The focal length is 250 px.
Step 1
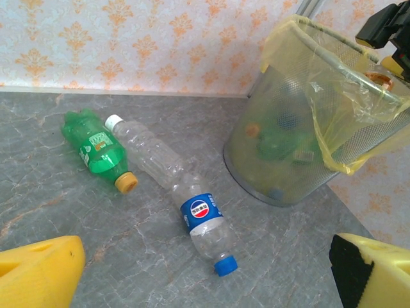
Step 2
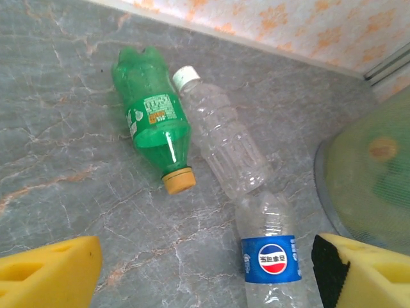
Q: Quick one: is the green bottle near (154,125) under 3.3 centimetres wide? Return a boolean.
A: false
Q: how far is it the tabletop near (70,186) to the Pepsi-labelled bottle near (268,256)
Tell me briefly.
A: Best guess: 20.0 centimetres.
